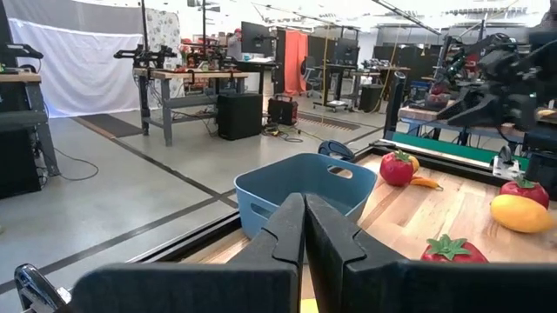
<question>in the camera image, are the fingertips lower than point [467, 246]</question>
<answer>no</answer>
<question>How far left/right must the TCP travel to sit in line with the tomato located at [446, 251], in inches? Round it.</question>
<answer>right by 7 in</answer>
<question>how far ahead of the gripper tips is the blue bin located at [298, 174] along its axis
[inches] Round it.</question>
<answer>15 in</answer>
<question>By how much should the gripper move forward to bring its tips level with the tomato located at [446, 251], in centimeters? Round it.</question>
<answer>15 cm</answer>
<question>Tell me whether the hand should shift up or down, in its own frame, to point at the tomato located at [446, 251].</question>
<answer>down</answer>
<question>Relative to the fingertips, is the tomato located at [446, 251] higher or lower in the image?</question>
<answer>lower</answer>
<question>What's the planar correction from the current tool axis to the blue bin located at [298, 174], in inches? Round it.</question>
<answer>right by 1 in; down by 6 in</answer>
